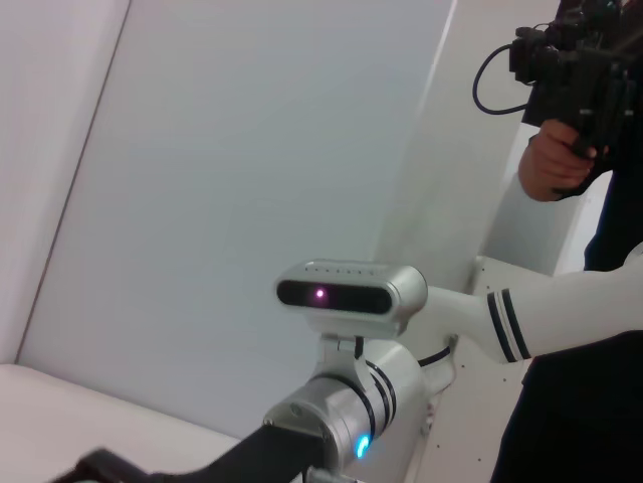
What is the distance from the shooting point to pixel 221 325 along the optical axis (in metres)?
0.743

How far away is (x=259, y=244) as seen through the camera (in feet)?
2.427

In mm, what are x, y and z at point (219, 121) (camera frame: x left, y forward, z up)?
(116, 743, 149)

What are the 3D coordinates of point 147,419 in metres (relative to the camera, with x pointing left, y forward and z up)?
(0.194, 0.714, -0.203)

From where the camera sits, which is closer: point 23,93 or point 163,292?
point 23,93

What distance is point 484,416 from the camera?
175.5 cm

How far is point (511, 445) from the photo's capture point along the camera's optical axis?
98.3 cm

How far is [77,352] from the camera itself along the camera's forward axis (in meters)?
0.751

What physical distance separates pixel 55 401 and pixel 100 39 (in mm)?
417

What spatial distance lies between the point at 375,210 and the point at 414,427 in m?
1.285

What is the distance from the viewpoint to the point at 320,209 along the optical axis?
73.6 cm

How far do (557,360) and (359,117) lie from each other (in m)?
0.473

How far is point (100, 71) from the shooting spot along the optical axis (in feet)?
2.436

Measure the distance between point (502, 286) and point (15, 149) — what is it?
1.409m

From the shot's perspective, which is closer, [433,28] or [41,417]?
[41,417]

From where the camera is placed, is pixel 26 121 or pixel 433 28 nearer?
pixel 26 121

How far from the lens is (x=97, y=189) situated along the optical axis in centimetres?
75.2
